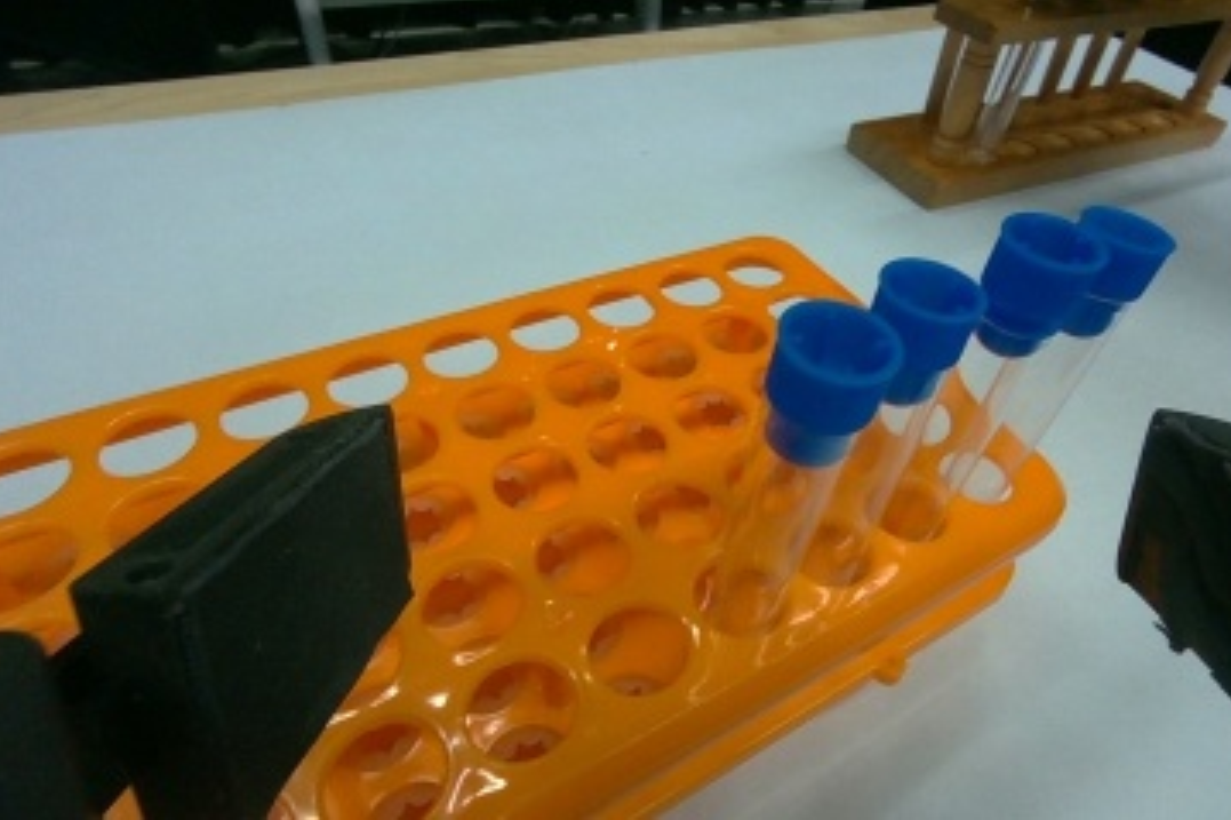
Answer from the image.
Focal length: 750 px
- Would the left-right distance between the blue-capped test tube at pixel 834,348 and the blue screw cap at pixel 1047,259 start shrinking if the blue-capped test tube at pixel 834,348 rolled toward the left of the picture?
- No
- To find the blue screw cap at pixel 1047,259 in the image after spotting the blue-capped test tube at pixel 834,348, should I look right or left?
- Right
